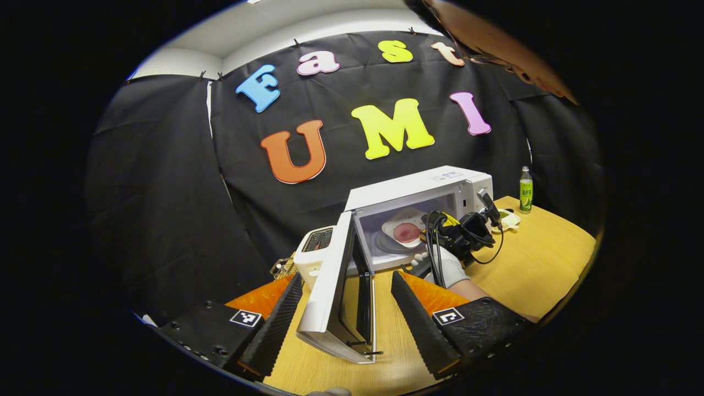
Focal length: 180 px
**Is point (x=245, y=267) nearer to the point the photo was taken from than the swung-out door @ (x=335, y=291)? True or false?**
false

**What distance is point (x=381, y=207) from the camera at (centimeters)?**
40.2 cm.

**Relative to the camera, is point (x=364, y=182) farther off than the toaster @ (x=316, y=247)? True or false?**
true

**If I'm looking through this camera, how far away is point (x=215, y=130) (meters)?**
About 0.712 m from the camera.

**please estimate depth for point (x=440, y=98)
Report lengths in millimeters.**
The depth is 683 mm.

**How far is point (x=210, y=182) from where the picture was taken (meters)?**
Estimated at 0.655 m.

